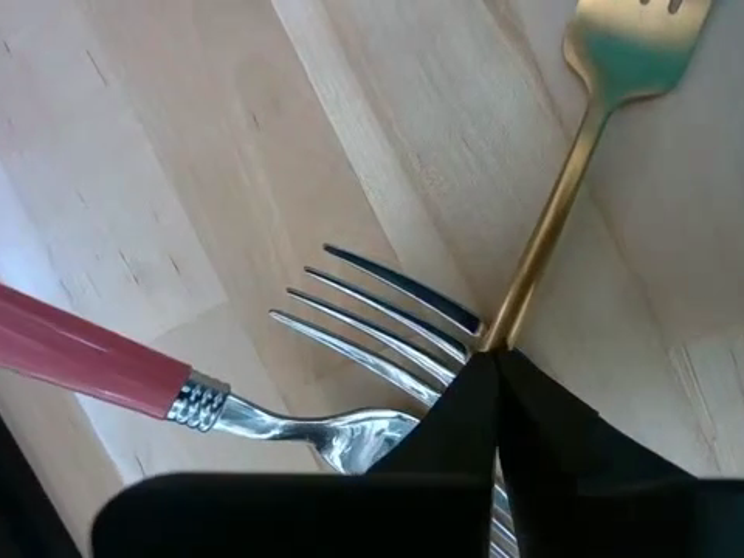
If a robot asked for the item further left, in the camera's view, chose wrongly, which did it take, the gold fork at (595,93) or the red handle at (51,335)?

The gold fork.

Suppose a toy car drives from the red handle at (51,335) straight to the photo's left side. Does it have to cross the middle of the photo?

No.

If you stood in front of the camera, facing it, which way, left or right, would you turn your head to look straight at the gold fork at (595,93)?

Left.

